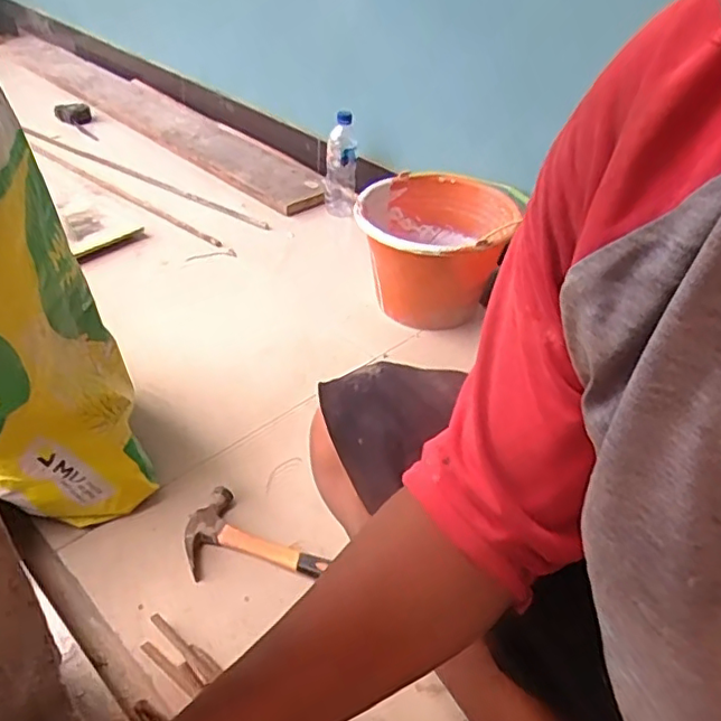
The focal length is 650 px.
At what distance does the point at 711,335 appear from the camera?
219 millimetres

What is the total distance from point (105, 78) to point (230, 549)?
1.586 meters

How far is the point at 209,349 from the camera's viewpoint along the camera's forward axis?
3.657 ft

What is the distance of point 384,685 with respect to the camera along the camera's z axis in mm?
390

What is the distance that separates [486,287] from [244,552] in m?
0.637

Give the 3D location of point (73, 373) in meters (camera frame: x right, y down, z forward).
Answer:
(-0.328, 0.015, 0.744)

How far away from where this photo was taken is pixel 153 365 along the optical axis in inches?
41.94

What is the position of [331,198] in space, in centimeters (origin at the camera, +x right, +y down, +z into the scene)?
(-6.3, -35.9, 144.8)

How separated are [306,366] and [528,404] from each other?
0.807m

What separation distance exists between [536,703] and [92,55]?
2.237 meters

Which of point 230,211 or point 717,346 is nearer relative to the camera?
point 717,346

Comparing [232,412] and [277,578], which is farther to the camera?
[232,412]

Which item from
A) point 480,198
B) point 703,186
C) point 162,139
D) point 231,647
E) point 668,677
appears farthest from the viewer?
point 162,139

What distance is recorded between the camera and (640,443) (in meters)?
0.241

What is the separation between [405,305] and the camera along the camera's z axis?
111.7 cm

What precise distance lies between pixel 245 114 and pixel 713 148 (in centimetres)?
160.9

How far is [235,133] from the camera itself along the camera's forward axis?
5.609 feet

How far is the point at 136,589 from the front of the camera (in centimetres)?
75.2

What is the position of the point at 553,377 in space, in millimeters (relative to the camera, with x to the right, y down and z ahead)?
(87, 8, 295)

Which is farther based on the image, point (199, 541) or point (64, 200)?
point (64, 200)

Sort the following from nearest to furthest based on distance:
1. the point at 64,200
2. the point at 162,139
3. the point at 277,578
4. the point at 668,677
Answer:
the point at 668,677, the point at 277,578, the point at 64,200, the point at 162,139

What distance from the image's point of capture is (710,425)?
8.87 inches

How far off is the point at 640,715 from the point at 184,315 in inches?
39.70
